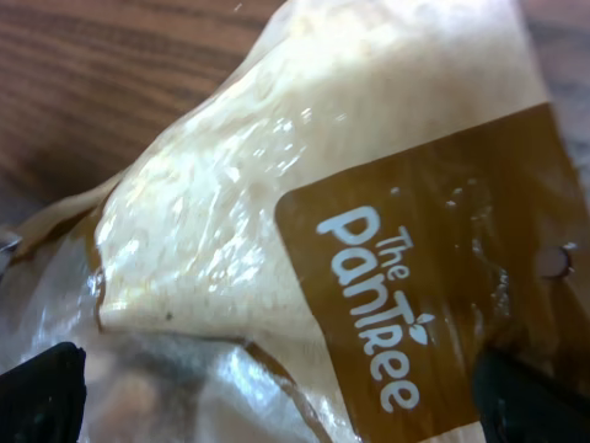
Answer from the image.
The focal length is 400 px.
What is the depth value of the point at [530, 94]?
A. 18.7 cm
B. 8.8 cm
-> B
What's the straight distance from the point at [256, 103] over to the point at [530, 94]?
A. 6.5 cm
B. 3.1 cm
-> A
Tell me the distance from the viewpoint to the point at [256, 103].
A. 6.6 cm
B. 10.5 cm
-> B
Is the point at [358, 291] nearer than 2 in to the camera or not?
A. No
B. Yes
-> A
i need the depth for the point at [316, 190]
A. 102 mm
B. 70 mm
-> A
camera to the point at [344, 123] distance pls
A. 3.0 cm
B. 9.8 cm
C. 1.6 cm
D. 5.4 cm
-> B
